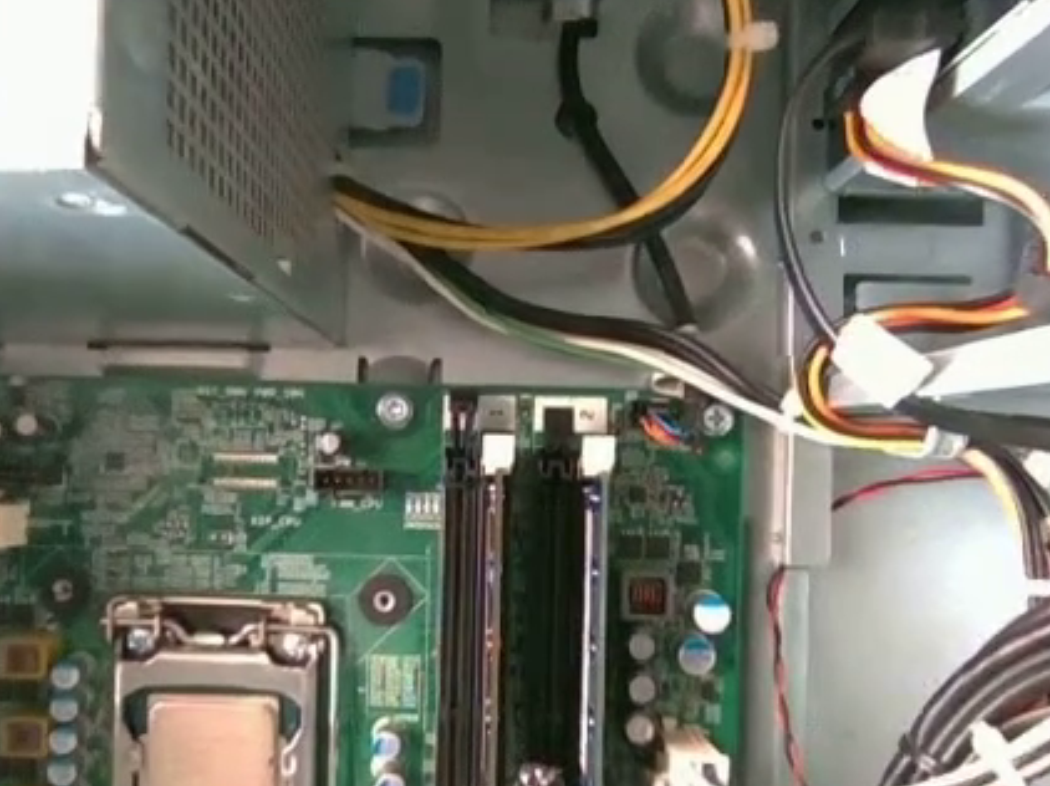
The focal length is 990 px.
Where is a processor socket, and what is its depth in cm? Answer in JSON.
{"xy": [210, 767], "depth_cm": 22.0}
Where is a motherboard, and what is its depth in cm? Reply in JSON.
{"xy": [269, 508], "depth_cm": 22.6}
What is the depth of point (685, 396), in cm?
21.9
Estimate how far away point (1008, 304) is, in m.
0.158
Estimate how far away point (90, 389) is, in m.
0.229
